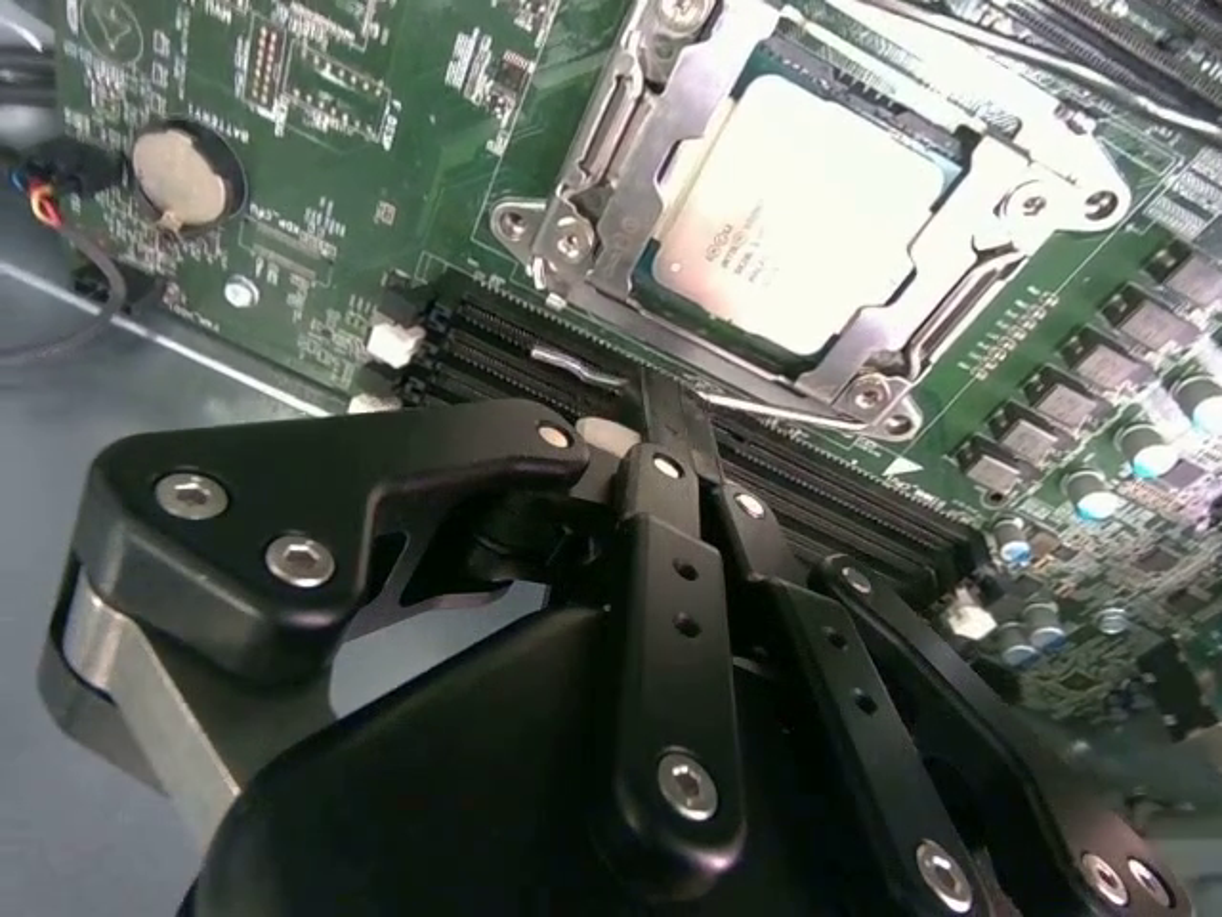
Quick one: is the cpu under 20 millimeters wide?
[a] No [b] Yes
a
Now determine: the green motherboard or the cpu, which is farther from the camera?
[a] the green motherboard [b] the cpu
a
What is the distance between the cpu at (802, 201) and the green motherboard at (327, 287), measured point to point?
[a] 107 millimeters [b] 193 millimeters [c] 346 millimeters
a
